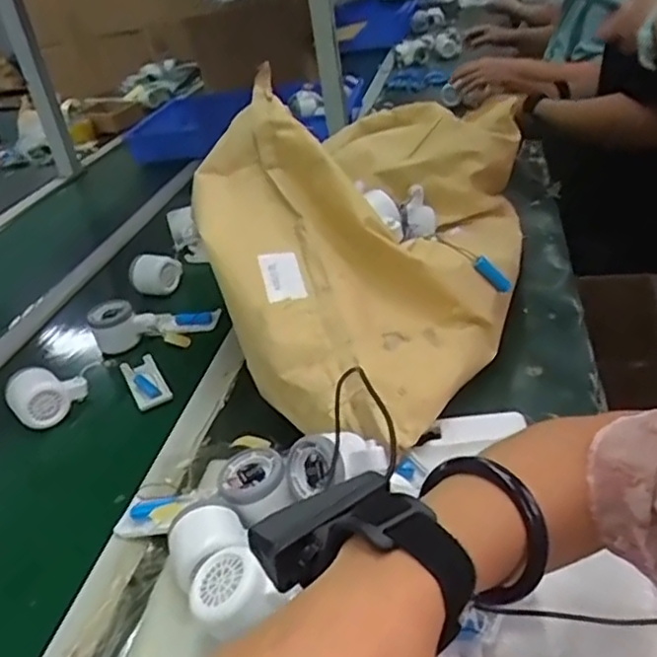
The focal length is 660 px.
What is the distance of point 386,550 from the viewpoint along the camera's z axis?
0.872 feet

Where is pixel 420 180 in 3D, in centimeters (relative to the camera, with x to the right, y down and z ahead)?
(12.8, -20.6, 91.4)

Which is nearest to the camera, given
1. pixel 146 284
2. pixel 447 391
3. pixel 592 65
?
pixel 447 391

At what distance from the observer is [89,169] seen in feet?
5.281

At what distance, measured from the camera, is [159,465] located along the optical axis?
0.668m

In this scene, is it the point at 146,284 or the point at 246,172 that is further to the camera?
the point at 146,284

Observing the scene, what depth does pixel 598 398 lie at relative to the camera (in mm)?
668

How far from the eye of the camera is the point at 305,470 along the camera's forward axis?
55.2 cm

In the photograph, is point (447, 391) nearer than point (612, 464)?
No

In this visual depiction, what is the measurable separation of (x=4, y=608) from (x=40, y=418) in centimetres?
20.8

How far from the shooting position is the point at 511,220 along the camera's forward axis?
3.209ft

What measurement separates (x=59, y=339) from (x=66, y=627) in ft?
1.329

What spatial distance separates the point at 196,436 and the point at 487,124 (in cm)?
57.5

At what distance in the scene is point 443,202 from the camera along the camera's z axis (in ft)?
3.053

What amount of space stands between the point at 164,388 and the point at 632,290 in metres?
0.788

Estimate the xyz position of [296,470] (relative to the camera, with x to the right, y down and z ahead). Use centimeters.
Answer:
(-2.7, 11.9, 55.7)

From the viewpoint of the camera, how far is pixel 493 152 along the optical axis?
0.974 m

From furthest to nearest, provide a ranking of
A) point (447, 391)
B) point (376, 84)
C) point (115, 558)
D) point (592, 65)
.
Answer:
point (376, 84) > point (592, 65) > point (447, 391) > point (115, 558)

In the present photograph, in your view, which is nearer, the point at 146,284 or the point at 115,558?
the point at 115,558

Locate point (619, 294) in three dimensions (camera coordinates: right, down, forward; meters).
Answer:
(0.499, -0.058, 1.135)

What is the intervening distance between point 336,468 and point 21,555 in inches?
17.14

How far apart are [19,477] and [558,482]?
0.642 m

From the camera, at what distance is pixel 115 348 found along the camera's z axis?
855 mm
